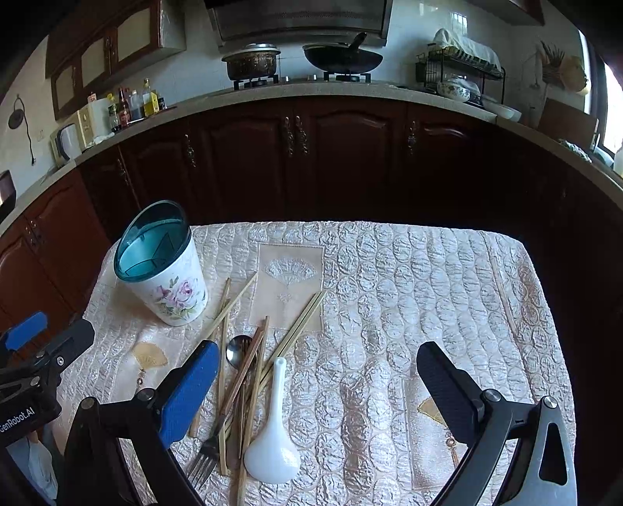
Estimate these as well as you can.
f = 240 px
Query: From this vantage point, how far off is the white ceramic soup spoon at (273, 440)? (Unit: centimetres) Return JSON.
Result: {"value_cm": 20.7}
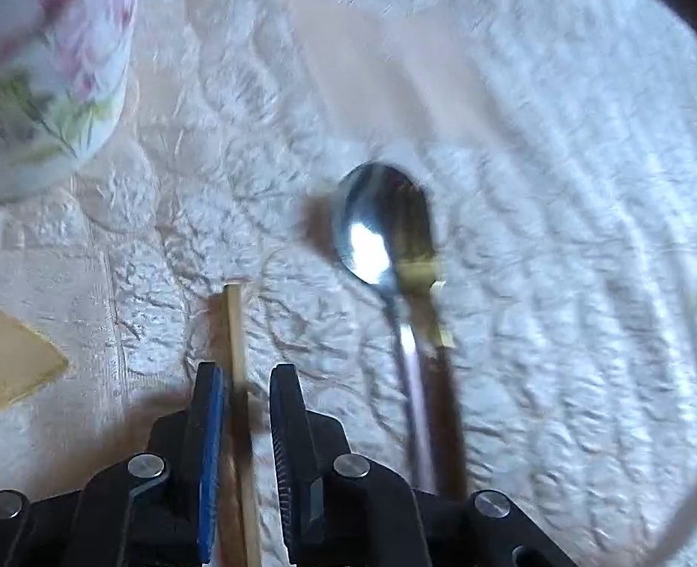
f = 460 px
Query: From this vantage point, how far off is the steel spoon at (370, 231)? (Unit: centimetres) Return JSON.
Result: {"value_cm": 15.6}
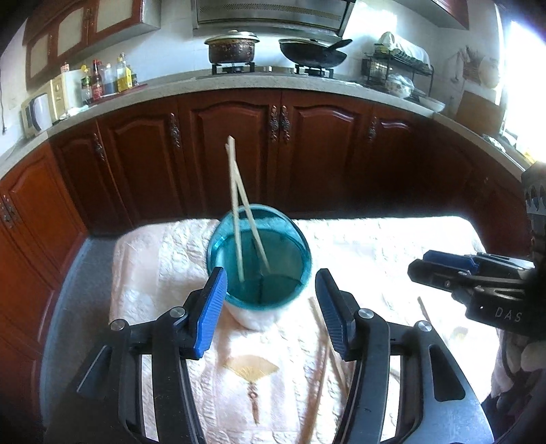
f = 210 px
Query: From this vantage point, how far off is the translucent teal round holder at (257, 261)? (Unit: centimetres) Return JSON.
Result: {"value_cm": 27.8}
